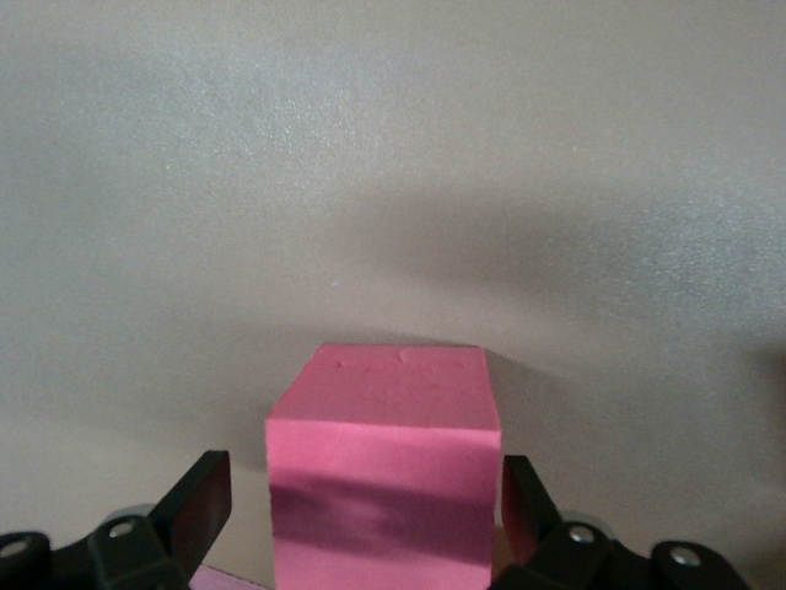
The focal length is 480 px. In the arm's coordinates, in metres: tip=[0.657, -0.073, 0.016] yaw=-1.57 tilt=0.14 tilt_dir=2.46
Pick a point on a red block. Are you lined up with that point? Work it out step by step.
Red block: pixel (383, 475)
Spot straight below the gripper: (367, 480)
Error right in the image ≈ 0.011 m
Error up in the image ≈ 0.027 m
Image right, in the arm's axes = (cos(yaw), sin(yaw)) = (cos(-1.57), sin(-1.57)) = (0.001, -1.000)
Image up, in the arm's axes = (-sin(yaw), cos(yaw)) = (1.000, 0.001)
Move = error right × image right + error up × image up = 0.011 × (0.001, -1.000) + 0.027 × (1.000, 0.001) = (0.027, -0.011) m
Goal = tip + move = (0.657, -0.073) + (0.027, -0.011) = (0.684, -0.084) m
Distance to move = √(0.027² + (-0.011)²) = 0.029 m
Lined up (within 0.02 m)? 0.029 ≥ 0.02, so no
